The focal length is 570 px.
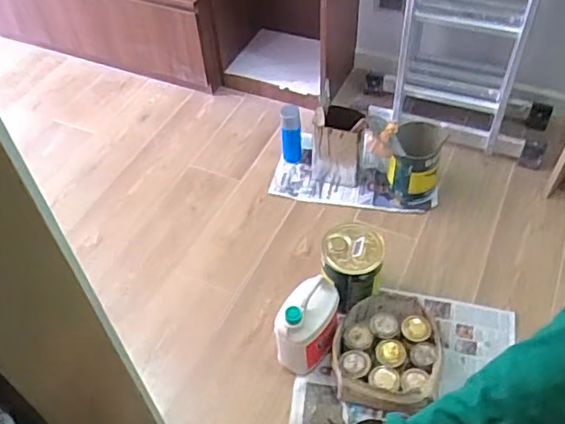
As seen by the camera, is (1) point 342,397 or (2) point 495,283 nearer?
(1) point 342,397

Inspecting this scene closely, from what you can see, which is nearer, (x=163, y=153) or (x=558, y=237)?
(x=558, y=237)

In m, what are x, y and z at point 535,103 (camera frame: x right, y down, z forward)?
(0.915, -0.391, 2.047)

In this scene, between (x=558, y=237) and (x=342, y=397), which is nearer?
(x=342, y=397)

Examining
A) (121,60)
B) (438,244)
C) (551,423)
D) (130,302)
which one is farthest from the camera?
(121,60)

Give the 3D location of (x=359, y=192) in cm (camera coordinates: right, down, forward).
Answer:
(25.7, -6.5, 189.7)

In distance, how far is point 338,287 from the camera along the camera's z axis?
4.872 ft

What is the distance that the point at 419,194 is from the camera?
1.902m

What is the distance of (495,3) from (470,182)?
0.576m

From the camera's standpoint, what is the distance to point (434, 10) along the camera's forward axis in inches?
70.18

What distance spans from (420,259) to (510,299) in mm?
298

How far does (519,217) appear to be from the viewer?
1.839m

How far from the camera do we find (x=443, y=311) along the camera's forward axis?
1.593 m

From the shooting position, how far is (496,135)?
197.3cm

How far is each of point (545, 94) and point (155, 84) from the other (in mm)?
1539

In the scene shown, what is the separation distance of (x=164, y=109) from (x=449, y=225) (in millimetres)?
1220

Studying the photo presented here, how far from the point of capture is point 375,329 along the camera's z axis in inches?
57.74

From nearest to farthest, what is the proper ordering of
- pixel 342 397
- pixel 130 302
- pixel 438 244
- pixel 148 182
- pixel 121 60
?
pixel 342 397
pixel 130 302
pixel 438 244
pixel 148 182
pixel 121 60

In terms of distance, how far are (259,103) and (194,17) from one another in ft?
1.318

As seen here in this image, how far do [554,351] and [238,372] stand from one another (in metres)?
1.167

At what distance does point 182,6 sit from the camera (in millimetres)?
2115

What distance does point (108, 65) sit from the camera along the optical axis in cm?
249.3

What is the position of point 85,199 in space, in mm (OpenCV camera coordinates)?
(-720, -47, 2085)
